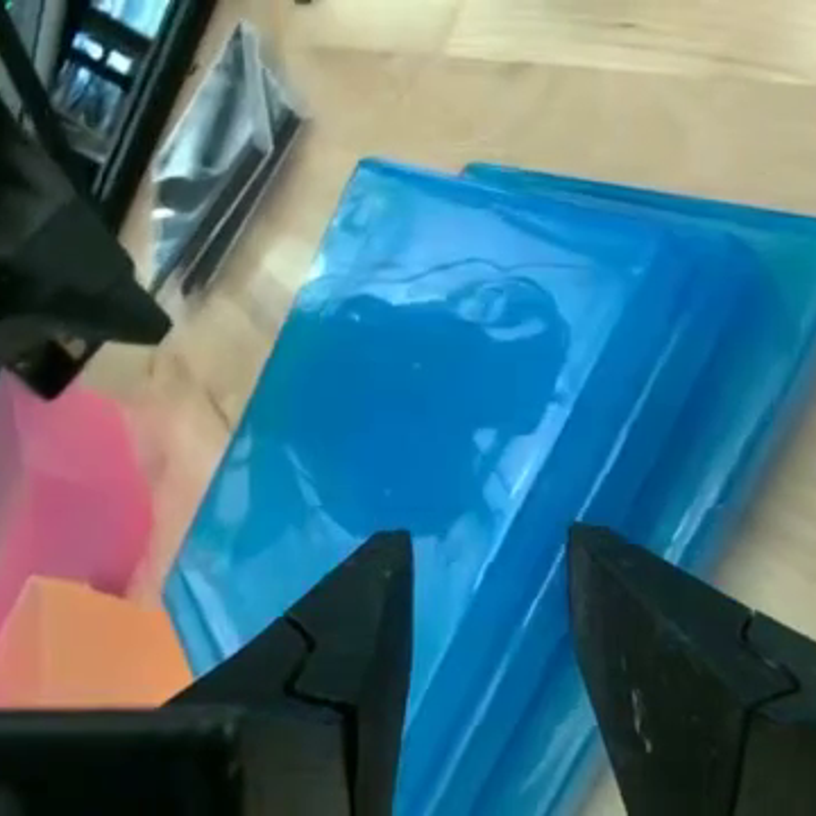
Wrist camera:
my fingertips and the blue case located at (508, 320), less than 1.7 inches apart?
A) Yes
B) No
B

